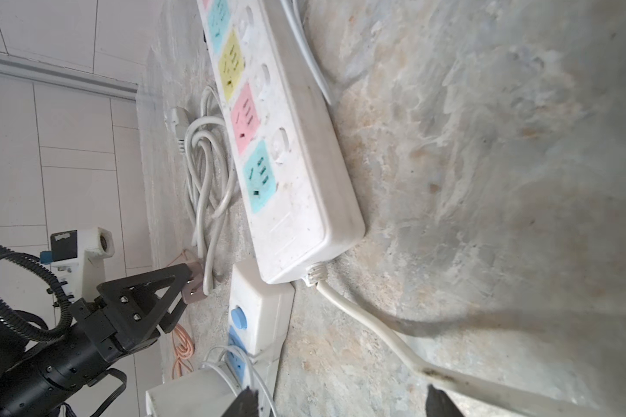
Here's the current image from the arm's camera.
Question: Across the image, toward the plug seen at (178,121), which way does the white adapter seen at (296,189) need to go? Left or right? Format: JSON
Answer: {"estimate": "left"}

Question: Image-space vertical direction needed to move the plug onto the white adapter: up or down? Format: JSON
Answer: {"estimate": "down"}

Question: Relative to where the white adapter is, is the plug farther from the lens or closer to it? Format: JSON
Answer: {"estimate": "farther"}

